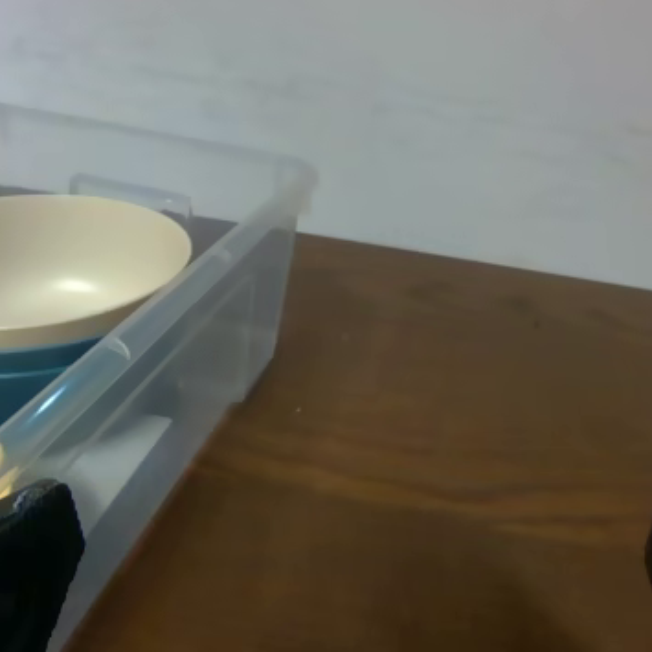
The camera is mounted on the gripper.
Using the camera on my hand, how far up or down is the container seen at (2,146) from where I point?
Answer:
Up by 0.008 m.
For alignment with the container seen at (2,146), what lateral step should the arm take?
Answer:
Left by 0.254 m.
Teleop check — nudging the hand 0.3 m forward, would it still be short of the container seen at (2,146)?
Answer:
Yes.
